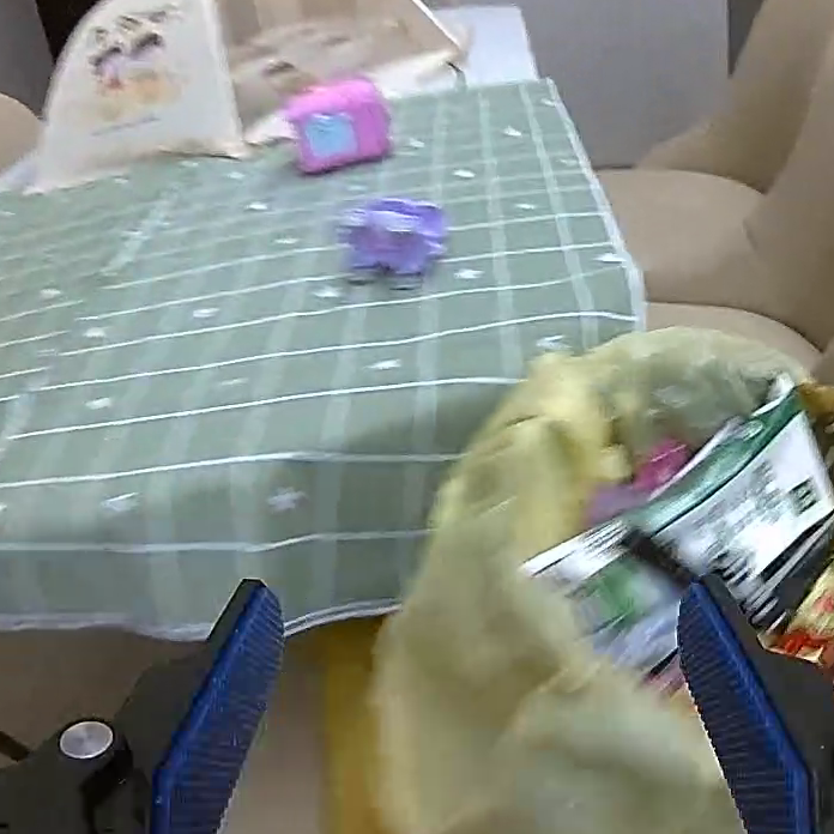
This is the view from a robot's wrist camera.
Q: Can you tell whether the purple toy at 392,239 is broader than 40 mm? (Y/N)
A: Y
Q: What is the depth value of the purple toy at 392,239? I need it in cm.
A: About 49.8 cm.
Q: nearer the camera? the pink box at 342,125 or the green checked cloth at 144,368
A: The nearer one is the green checked cloth.
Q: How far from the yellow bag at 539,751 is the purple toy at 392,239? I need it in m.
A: ~0.371 m
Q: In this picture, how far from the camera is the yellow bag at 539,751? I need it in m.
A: I'd say 0.212 m.
